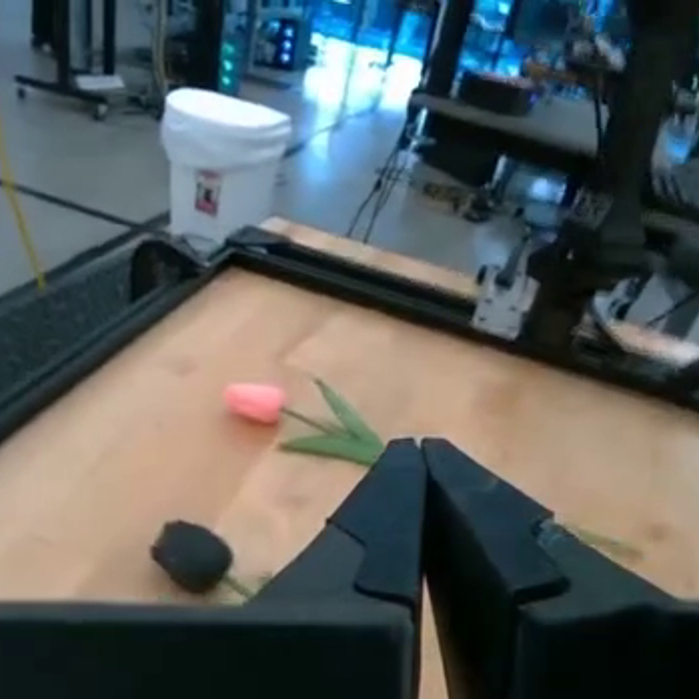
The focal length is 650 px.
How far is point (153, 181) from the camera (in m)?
3.47
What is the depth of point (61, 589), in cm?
36.1
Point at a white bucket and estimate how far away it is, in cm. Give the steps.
Position in the image: (223, 149)
Edge pixels: (169, 162), (273, 191)
Size in the image = √((273 − 169)² + (191 − 162)²) = 108 px
Actual size ≈ 40.0 cm
Distance = focal length × actual size / size in the image = 650 × 40.0 / 108 = 240.7 cm
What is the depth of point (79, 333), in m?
1.07
